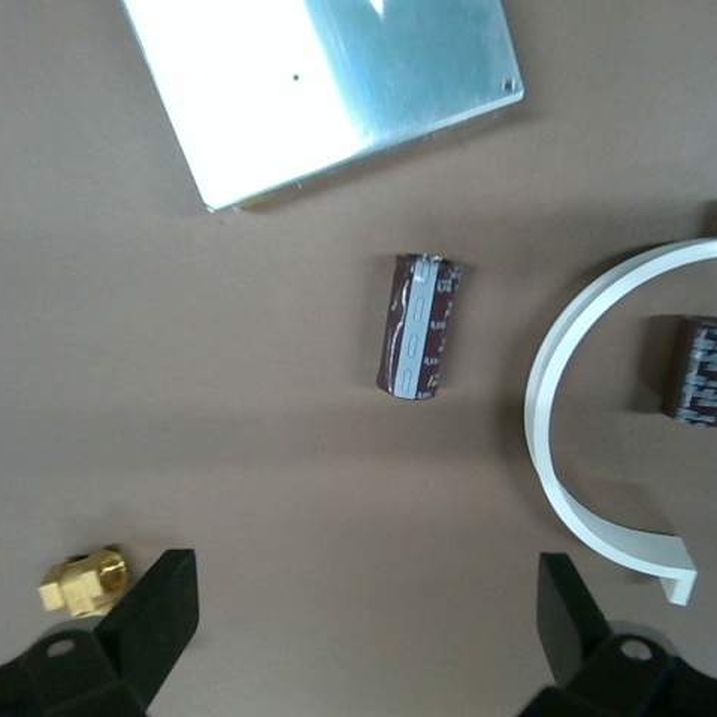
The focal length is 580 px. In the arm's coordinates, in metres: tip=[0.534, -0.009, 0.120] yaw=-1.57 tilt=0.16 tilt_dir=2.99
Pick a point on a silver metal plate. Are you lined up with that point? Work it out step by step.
Silver metal plate: pixel (315, 82)
Spot straight below the gripper: (389, 423)
Offset right in the image ≈ -0.021 m
Offset up in the image ≈ 0.151 m
Image right, in the arm's axes = (cos(yaw), sin(yaw)) = (cos(-1.57), sin(-1.57)) = (0.001, -1.000)
Image up, in the arm's axes = (-sin(yaw), cos(yaw)) = (1.000, 0.001)
Move = offset right * image right + offset up * image up = -0.021 * (0.001, -1.000) + 0.151 * (1.000, 0.001) = (0.151, 0.021) m
Target = tip + move = (0.534, -0.009) + (0.151, 0.021) = (0.685, 0.012) m
Distance to move = sqrt(0.151^2 + 0.021^2) = 0.152 m
Lined up (within 0.02 m)? 0.152 >= 0.02, so no
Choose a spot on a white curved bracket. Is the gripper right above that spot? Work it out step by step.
White curved bracket: pixel (554, 374)
Spot straight below the gripper: (389, 423)
Offset right in the image ≈ 0.076 m
Offset up in the image ≈ 0.032 m
Image right, in the arm's axes = (cos(yaw), sin(yaw)) = (cos(-1.57), sin(-1.57)) = (0.001, -1.000)
Image up, in the arm's axes = (-sin(yaw), cos(yaw)) = (1.000, 0.001)
Move = offset right * image right + offset up * image up = 0.076 * (0.001, -1.000) + 0.032 * (1.000, 0.001) = (0.032, -0.076) m
Target = tip + move = (0.534, -0.009) + (0.032, -0.076) = (0.566, -0.085) m
Distance to move = sqrt(0.032^2 + (-0.076)^2) = 0.082 m
Lined up (within 0.02 m)? 0.082 >= 0.02, so no
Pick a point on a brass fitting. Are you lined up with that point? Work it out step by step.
Brass fitting: pixel (84, 578)
Spot straight below the gripper: (389, 423)
Offset right in the image ≈ -0.160 m
Offset up in the image ≈ -0.078 m
Image right, in the arm's axes = (cos(yaw), sin(yaw)) = (cos(-1.57), sin(-1.57)) = (0.001, -1.000)
Image up, in the arm's axes = (-sin(yaw), cos(yaw)) = (1.000, 0.001)
Move = offset right * image right + offset up * image up = -0.160 * (0.001, -1.000) + (-0.078) * (1.000, 0.001) = (-0.078, 0.160) m
Target = tip + move = (0.534, -0.009) + (-0.078, 0.160) = (0.456, 0.151) m
Distance to move = sqrt((-0.078)^2 + 0.160^2) = 0.178 m
Lined up (within 0.02 m)? 0.178 >= 0.02, so no
